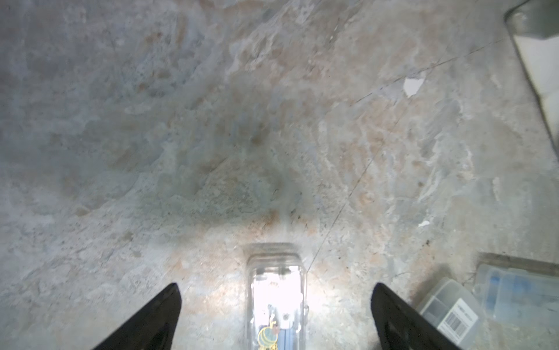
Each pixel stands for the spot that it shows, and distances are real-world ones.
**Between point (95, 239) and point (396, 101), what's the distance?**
About 0.251 metres apart.

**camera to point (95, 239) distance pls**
The camera is 0.138 metres from point (95, 239).

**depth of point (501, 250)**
Roughly 0.182 metres.

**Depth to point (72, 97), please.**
It's about 0.134 metres away.

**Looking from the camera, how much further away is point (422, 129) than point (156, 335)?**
Just about 0.092 metres.

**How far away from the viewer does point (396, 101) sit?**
Point (396, 101) sits about 0.165 metres away.

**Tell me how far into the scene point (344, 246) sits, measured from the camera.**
Depth: 0.161 metres.

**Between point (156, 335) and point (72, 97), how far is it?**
0.155 metres or so.

